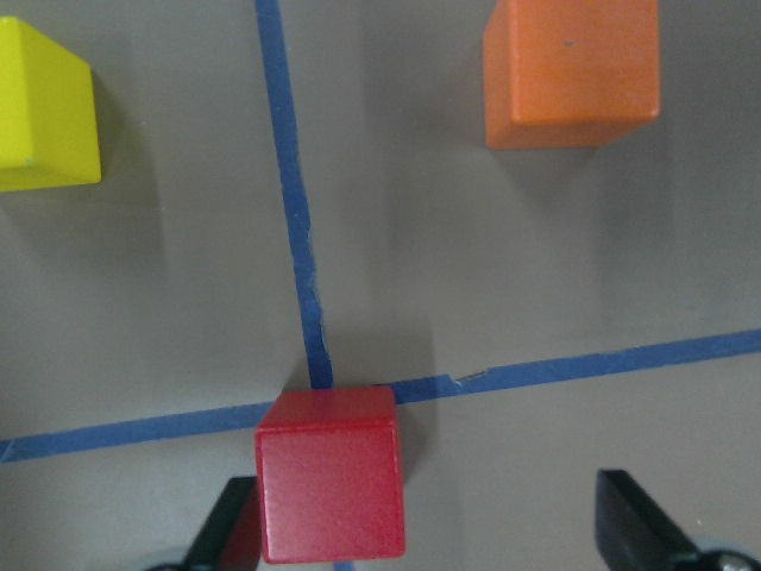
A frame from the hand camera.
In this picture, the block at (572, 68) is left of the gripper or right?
right

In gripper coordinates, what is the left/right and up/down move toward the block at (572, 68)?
right by 50 millimeters, up by 128 millimeters

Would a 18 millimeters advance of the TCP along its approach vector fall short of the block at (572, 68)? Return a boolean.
true

